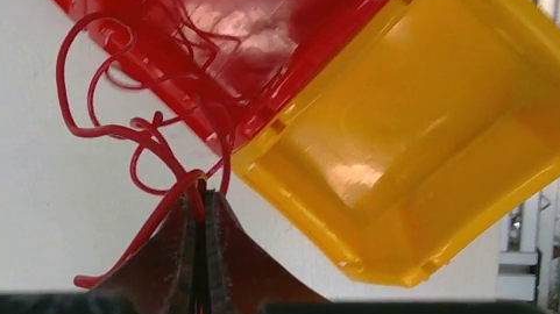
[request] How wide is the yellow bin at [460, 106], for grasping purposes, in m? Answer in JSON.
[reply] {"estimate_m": 0.117}
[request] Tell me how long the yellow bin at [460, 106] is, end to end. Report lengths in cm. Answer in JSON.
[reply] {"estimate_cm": 17.5}
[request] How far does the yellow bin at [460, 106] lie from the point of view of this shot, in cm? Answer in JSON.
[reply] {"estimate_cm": 31.5}
